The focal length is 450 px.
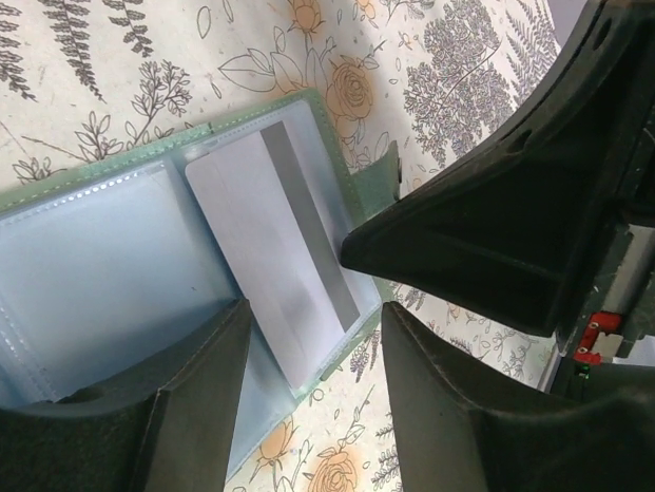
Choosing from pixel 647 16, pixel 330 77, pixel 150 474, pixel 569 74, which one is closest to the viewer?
pixel 150 474

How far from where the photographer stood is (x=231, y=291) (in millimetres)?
150

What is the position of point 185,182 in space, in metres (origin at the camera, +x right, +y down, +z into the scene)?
(-0.045, -0.020, 0.142)

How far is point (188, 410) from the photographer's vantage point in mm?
78

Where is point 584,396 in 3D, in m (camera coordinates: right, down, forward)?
(0.188, 0.110, 0.329)

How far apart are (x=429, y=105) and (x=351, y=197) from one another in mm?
95

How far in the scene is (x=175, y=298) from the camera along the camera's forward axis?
0.14m

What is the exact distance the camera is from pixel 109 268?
0.12m

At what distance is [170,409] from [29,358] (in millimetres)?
63

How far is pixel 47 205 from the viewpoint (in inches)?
4.53

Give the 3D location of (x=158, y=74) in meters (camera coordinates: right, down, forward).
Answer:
(-0.054, -0.055, 0.145)

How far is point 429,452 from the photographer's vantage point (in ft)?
0.27

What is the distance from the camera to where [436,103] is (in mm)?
264

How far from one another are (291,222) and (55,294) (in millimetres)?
83

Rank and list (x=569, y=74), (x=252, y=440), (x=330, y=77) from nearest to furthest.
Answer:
(x=569, y=74) → (x=252, y=440) → (x=330, y=77)

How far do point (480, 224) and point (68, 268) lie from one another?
0.411 feet

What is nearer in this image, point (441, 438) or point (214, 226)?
point (441, 438)

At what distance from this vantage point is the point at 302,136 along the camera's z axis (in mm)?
184

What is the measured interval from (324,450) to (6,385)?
4.47 inches

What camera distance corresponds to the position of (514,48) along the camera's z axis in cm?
35.7

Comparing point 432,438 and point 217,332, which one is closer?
point 432,438

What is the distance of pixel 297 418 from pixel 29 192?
0.12 meters
